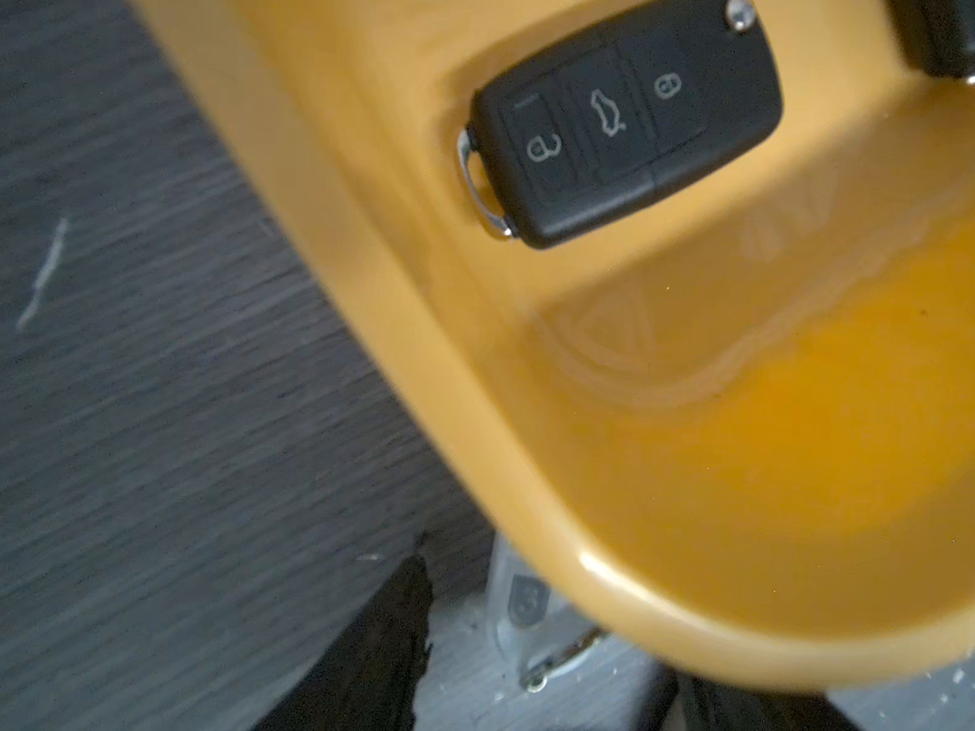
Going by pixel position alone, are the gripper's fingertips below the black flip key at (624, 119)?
yes

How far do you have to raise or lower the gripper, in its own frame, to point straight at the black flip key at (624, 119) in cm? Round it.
up 9 cm

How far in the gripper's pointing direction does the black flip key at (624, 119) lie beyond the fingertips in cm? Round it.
3 cm

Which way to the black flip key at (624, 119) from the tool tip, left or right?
right

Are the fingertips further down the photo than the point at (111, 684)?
no

